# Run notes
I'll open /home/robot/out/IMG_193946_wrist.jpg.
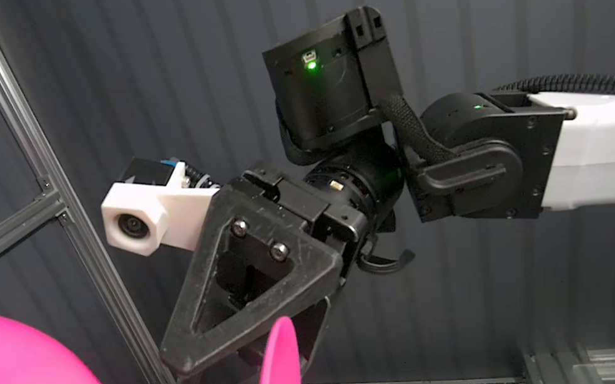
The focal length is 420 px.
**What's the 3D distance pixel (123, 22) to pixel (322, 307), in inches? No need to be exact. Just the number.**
22

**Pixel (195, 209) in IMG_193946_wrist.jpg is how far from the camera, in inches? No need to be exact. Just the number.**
9

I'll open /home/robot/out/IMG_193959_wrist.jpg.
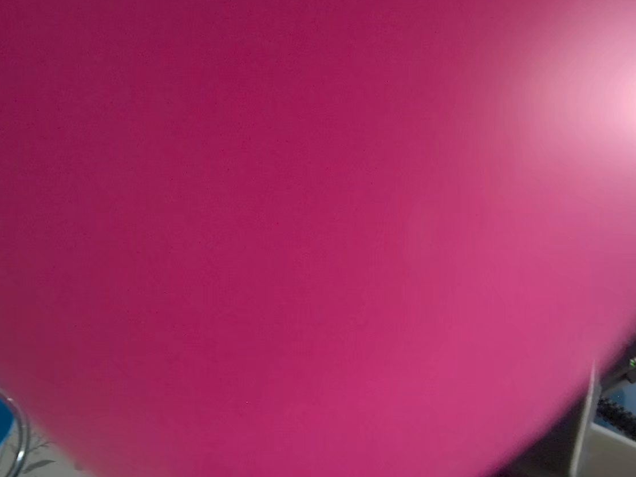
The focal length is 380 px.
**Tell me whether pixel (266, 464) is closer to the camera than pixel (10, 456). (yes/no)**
yes

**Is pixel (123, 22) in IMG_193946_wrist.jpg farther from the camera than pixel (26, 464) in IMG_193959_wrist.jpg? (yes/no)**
yes

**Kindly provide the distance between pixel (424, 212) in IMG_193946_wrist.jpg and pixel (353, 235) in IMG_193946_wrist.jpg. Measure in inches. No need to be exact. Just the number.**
3

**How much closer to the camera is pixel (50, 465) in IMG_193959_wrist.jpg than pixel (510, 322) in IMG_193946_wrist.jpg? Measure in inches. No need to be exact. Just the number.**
12

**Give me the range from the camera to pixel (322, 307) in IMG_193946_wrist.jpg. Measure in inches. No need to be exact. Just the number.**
8

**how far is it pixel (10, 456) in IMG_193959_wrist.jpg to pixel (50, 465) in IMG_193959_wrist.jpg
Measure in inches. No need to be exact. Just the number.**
2

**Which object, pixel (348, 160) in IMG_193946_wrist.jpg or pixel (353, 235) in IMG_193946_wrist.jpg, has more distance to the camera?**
pixel (348, 160) in IMG_193946_wrist.jpg

